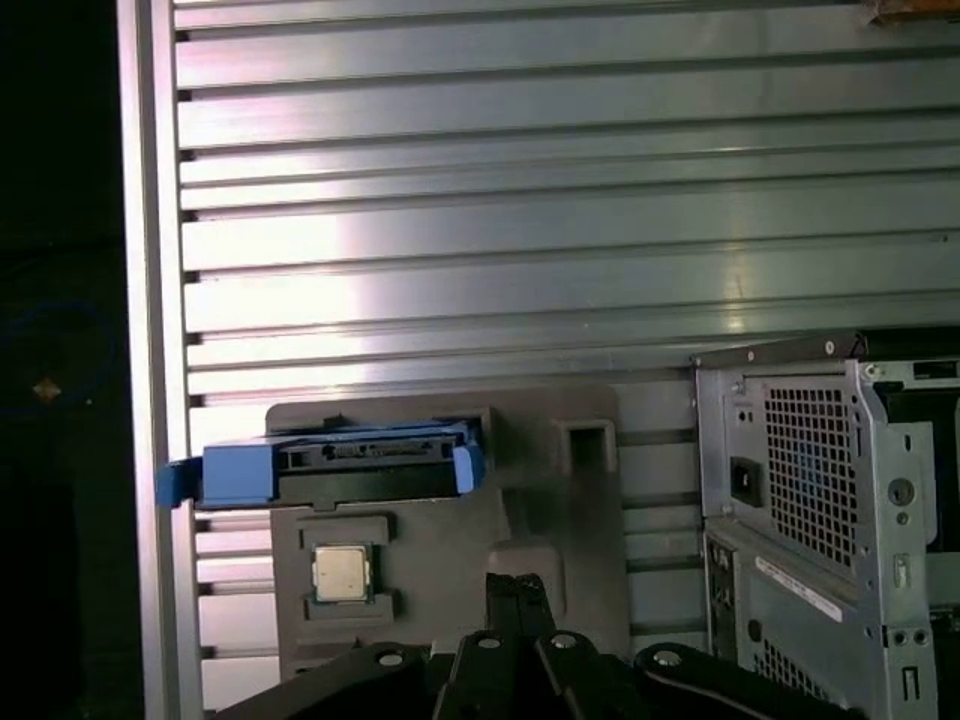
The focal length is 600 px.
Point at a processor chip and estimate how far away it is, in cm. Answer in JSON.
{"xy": [341, 566], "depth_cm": 35.2}
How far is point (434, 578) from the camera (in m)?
0.364
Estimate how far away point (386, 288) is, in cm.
37.8
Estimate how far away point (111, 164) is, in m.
1.210
